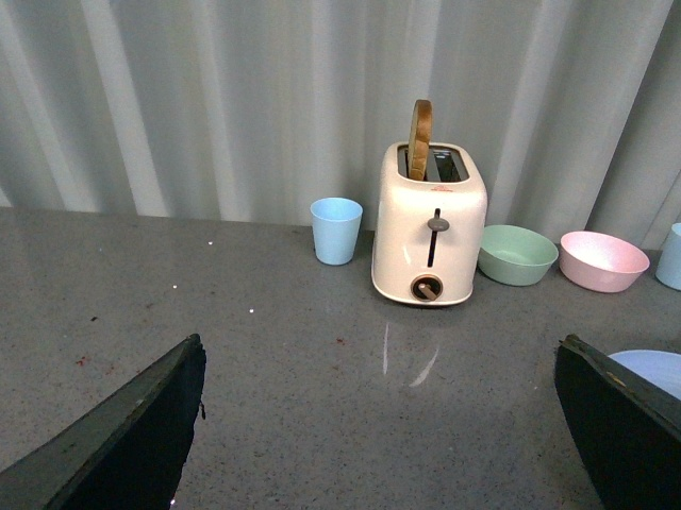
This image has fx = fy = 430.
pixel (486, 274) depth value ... 63.0 cm.
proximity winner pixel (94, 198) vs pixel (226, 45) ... Pixel (226, 45).
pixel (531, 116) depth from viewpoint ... 62.2 cm.
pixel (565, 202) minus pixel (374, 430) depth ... 27.4 cm.
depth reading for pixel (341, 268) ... 64.1 cm.
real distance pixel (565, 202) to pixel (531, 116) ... 15.1 cm.
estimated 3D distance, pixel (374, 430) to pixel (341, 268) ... 28.6 cm.
